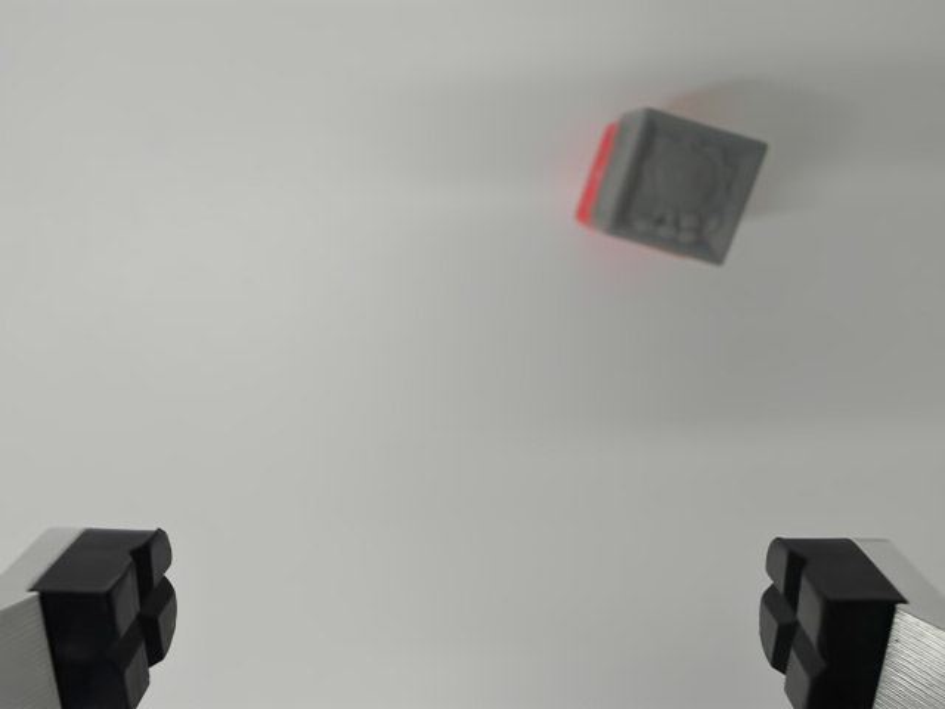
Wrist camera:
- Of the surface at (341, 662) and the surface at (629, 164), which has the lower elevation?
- It's the surface at (341, 662).
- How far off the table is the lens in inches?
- The camera is at 17.1 in.
